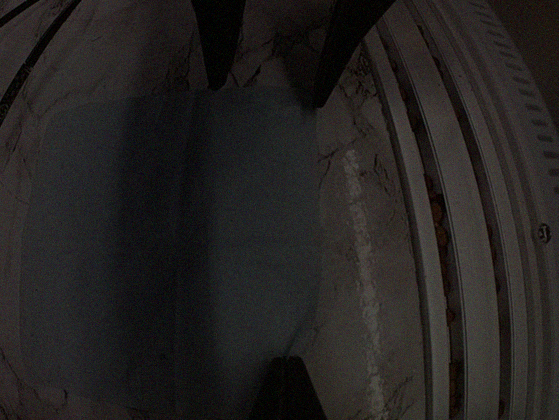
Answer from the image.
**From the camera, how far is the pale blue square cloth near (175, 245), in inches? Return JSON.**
{"result_in": 4.1}

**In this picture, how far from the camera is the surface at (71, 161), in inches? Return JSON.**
{"result_in": 4.4}

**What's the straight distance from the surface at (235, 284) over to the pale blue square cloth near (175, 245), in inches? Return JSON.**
{"result_in": 1.1}

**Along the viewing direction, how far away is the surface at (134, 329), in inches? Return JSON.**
{"result_in": 3.8}

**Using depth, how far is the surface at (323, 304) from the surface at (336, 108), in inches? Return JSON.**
{"result_in": 3.2}

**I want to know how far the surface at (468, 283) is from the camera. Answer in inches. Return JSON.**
{"result_in": 4.2}

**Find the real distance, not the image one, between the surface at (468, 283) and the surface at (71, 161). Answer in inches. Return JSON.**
{"result_in": 7.4}

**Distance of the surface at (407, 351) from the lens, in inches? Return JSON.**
{"result_in": 3.9}

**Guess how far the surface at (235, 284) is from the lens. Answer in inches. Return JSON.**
{"result_in": 4.0}

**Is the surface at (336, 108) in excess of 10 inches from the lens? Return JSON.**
{"result": false}

